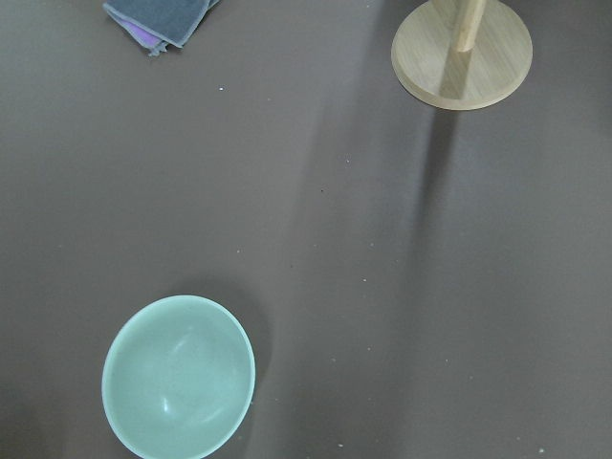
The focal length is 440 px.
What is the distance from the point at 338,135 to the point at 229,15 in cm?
23.1

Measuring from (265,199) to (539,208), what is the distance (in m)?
0.276

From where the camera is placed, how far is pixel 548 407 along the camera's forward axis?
375 millimetres

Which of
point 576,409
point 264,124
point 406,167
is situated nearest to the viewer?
point 576,409

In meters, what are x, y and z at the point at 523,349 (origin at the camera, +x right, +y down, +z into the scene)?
(0.192, 0.108, 0.392)

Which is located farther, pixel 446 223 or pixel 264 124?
pixel 264 124

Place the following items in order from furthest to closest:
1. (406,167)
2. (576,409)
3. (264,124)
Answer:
(264,124), (406,167), (576,409)

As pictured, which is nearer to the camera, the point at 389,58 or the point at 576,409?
the point at 576,409

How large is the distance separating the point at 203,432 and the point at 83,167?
0.331 metres

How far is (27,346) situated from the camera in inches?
18.02

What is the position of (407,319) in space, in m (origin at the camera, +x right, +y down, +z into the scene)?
(0.094, 0.086, 0.415)

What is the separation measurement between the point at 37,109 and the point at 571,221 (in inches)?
24.69

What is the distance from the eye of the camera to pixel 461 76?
480 mm

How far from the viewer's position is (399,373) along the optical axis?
401mm

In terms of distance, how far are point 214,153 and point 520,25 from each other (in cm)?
37.0

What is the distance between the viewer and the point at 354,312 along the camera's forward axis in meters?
0.424

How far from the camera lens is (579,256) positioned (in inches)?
16.17

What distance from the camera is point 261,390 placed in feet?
1.357

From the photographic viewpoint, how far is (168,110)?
53.2cm

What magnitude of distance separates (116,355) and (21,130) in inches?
13.44

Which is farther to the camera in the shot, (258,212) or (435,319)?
(258,212)

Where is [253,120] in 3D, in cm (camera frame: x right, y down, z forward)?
(-6.2, -12.5, 51.1)

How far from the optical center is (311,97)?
0.510m
